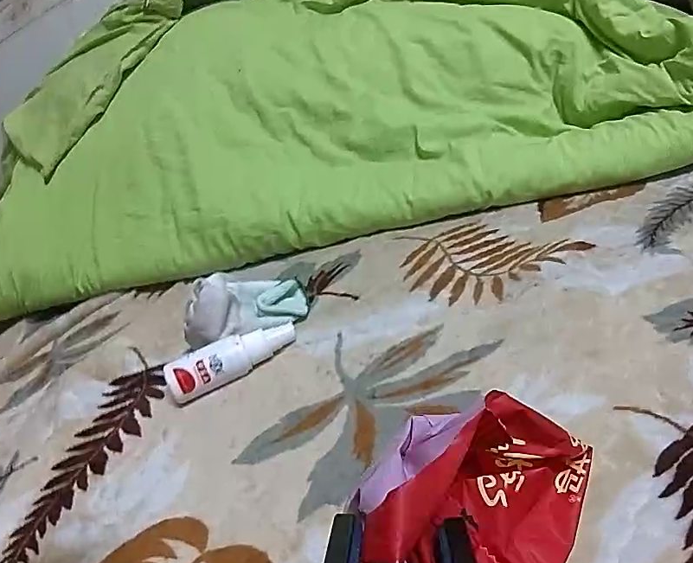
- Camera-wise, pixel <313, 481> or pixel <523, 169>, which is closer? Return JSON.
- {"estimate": "pixel <313, 481>"}
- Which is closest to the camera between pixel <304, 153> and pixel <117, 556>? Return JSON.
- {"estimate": "pixel <117, 556>"}
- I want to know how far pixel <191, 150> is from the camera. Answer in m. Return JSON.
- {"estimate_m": 0.585}
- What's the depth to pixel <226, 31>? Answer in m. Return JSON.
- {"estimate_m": 0.668}
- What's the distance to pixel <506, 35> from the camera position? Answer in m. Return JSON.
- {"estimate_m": 0.598}
